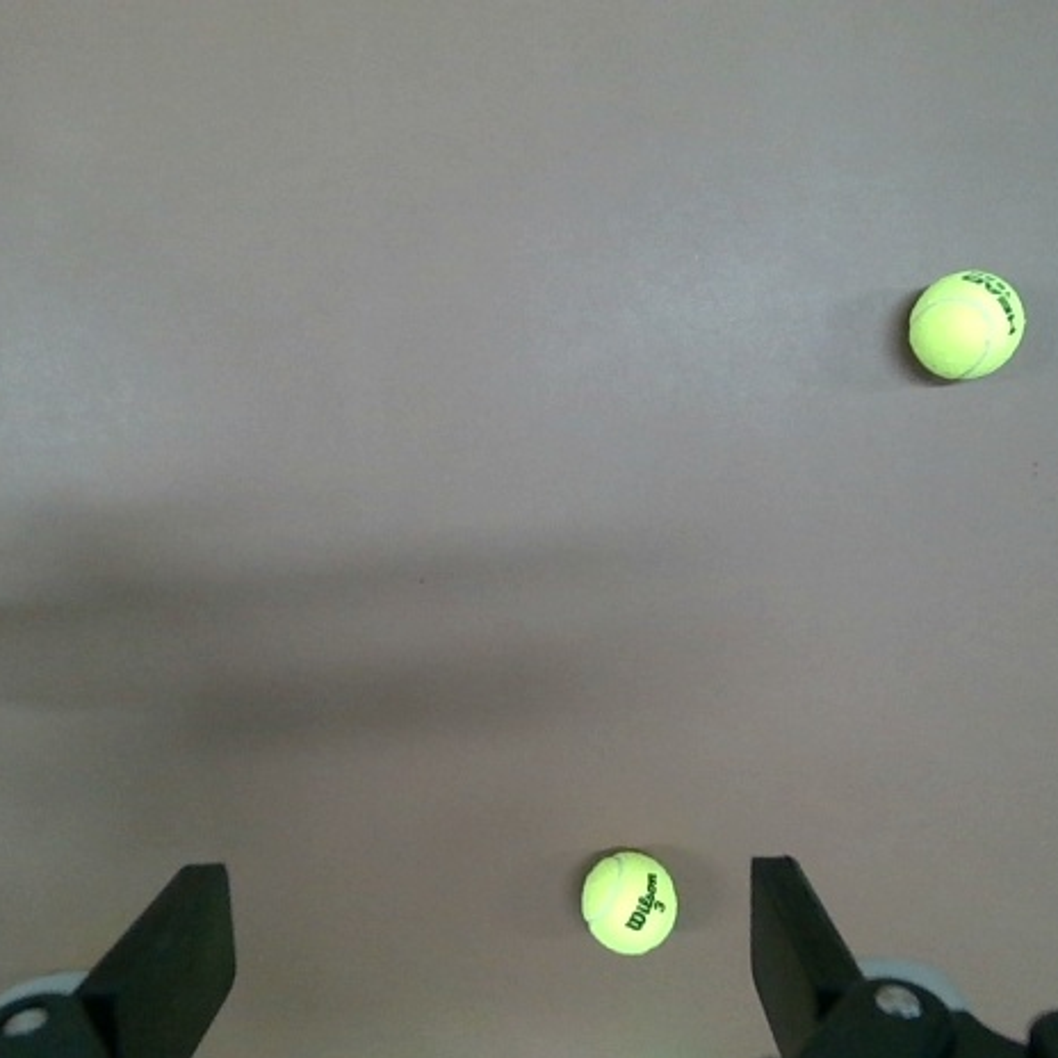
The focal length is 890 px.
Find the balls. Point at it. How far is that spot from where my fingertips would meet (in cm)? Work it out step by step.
Where the fingertips would meet: at (492, 872), depth ≈ 16.4 cm
Balls: at (628, 901), depth ≈ 61.7 cm
Ahead = object depth - fingertip depth = 61.7 - 16.4 = 45.3 cm
Right of the fingertips ≈ 6.6 cm
Down from the fingertips ≈ 18.6 cm
Distance = √(ahead² + right² + down²) = √(45.3² + 6.6² + 18.6²) = 49.4 cm
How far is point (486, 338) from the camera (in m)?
0.61
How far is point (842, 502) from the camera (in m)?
0.62
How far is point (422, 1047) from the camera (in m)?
0.71
